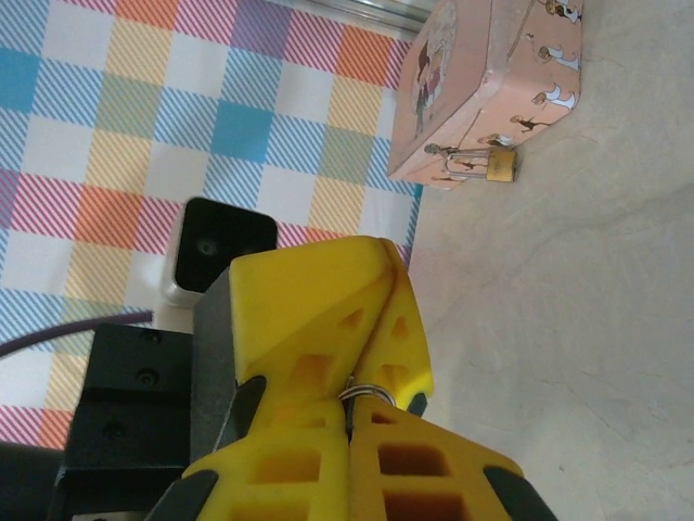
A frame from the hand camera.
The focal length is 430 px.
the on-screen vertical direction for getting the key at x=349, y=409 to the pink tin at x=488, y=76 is up
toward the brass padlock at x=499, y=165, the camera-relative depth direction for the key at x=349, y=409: farther
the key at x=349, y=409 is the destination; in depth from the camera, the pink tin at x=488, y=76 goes closer
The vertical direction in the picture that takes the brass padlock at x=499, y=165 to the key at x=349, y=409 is down.
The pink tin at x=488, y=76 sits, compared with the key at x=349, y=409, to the right in the photo.
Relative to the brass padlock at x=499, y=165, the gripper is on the left.
